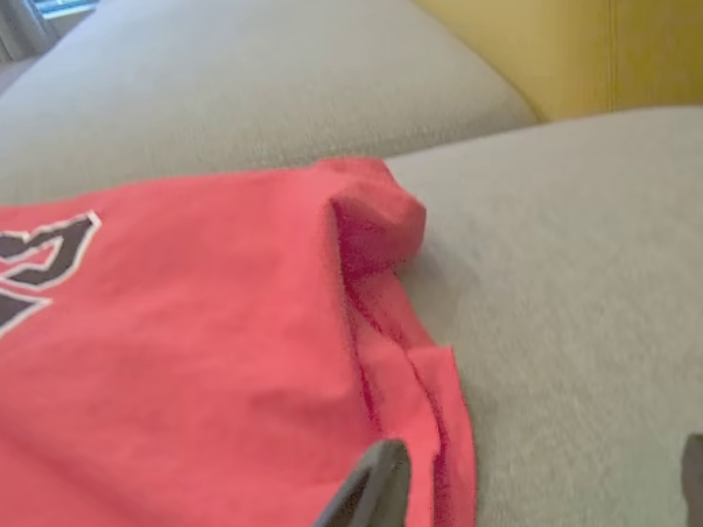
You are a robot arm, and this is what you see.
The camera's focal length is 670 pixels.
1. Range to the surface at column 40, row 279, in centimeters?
Along the camera's viewing axis, the surface at column 40, row 279 is 26.9 cm out.
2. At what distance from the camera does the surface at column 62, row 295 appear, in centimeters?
Measured from the camera, the surface at column 62, row 295 is 25.5 cm away.
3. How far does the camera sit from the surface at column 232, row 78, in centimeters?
In camera coordinates, the surface at column 232, row 78 has a depth of 69.8 cm.
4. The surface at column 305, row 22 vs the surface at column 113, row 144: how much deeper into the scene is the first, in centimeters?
The extra depth of the surface at column 305, row 22 over the surface at column 113, row 144 is 27.1 cm.
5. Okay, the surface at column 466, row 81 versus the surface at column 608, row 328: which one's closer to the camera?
Comparing the surface at column 466, row 81 with the surface at column 608, row 328, the nearer to the camera is the surface at column 608, row 328.
